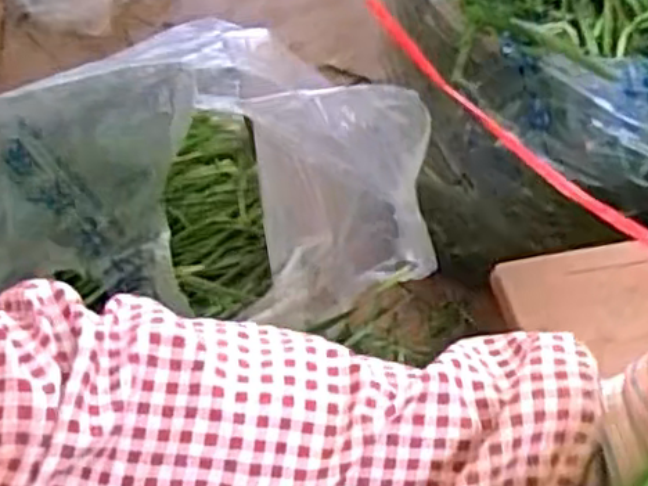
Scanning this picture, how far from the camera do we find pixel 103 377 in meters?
0.311

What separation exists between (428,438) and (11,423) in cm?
14.8

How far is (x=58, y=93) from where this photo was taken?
81.1 centimetres

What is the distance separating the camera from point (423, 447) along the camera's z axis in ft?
1.088

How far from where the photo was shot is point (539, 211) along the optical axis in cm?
101.3

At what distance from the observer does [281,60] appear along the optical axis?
853 mm

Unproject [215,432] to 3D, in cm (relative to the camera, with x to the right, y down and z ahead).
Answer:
(-3.9, 6.7, 31.3)

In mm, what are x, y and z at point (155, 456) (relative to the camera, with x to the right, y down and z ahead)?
(-60, 76, 312)

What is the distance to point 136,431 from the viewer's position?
12.40 inches

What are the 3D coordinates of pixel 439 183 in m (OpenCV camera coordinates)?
(0.135, -0.069, 1.047)

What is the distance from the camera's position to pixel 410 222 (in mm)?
829

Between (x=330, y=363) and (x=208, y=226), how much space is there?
1.970ft

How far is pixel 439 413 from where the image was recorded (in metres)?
0.333

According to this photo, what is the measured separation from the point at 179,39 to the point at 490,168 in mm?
360

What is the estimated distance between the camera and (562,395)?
12.77 inches
